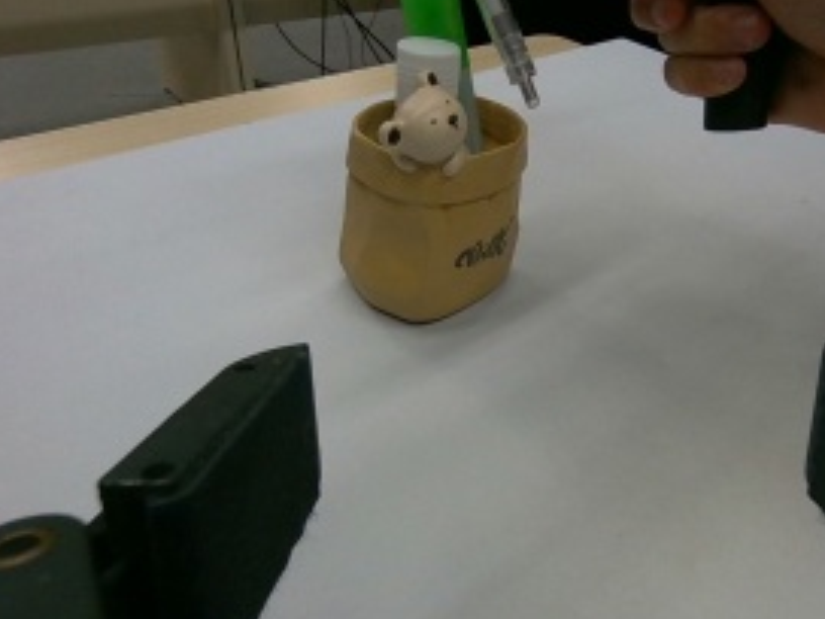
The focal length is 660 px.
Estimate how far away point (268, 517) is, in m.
0.080
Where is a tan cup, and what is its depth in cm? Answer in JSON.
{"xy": [429, 223], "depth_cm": 26.5}
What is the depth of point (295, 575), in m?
0.203
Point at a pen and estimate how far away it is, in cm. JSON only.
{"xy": [501, 22], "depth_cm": 24.7}
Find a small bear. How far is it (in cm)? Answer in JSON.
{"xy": [426, 128], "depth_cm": 23.4}
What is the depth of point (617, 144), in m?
0.471
